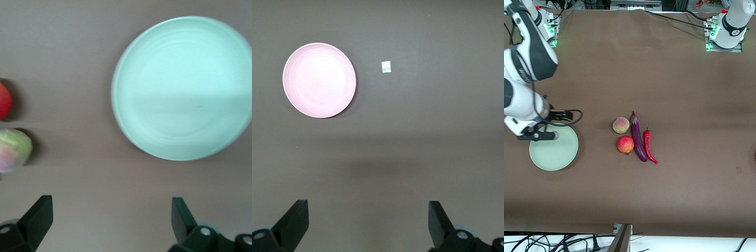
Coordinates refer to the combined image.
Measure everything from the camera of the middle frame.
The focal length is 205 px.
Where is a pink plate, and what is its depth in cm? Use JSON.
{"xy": [320, 80], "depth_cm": 56.7}
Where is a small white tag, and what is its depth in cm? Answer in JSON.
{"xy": [386, 66], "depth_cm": 56.1}
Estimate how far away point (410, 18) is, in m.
0.541
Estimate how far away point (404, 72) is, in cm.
56.3
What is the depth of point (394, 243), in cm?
64.0
